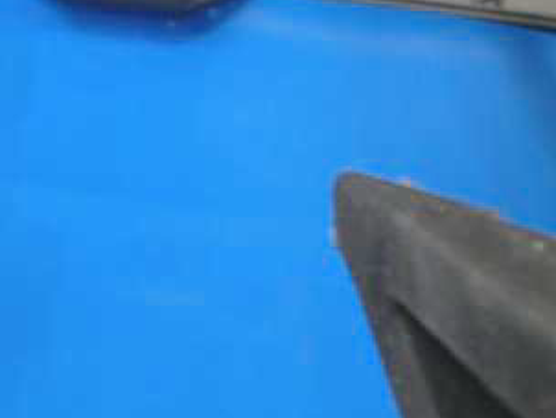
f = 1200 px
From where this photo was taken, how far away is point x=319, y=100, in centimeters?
73.0

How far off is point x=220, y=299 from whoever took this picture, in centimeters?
57.8

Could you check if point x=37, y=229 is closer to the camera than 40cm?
no

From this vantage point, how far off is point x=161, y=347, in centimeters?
54.4

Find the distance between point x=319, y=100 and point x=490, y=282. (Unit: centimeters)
61.8

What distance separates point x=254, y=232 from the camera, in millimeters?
622

